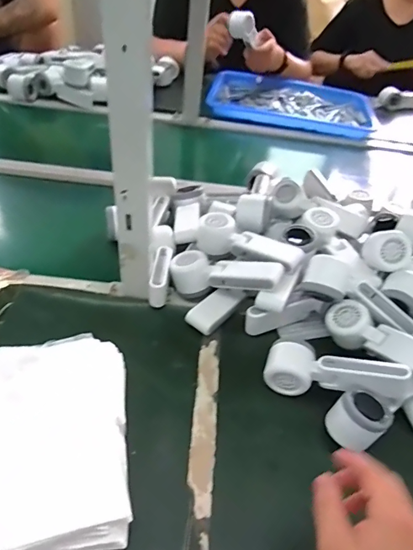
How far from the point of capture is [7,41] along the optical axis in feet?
4.68

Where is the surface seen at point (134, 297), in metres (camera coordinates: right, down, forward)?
(-0.105, 0.033, 0.616)

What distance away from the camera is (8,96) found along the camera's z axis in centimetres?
112.6

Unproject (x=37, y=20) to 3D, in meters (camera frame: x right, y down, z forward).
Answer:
(-0.509, -0.762, 1.346)

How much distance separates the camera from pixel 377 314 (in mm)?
557

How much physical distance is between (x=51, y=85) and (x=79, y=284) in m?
0.76

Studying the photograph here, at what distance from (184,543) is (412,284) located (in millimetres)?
445

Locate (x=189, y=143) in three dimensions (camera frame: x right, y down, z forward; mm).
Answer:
(-46, -361, 1204)

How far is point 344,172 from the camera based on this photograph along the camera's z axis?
4.157 ft

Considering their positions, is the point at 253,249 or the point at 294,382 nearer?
the point at 294,382

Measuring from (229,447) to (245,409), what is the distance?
0.06 meters

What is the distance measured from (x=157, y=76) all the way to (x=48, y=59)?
1.005 ft

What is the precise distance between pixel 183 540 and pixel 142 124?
1.420 feet

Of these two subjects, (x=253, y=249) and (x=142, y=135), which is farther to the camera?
(x=253, y=249)

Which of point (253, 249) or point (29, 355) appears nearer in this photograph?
point (29, 355)

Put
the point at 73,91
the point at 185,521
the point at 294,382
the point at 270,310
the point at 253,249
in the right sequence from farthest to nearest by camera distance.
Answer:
1. the point at 73,91
2. the point at 253,249
3. the point at 270,310
4. the point at 294,382
5. the point at 185,521

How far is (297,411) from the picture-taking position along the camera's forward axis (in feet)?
1.68

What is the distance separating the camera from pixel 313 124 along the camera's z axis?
46.53 inches

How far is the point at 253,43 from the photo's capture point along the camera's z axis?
3.961 ft

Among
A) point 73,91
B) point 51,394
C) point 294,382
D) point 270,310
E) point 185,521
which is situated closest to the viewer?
point 185,521

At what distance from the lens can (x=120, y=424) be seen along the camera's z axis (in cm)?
45.0

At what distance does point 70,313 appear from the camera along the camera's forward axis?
569 mm

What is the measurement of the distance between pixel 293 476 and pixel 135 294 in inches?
12.67
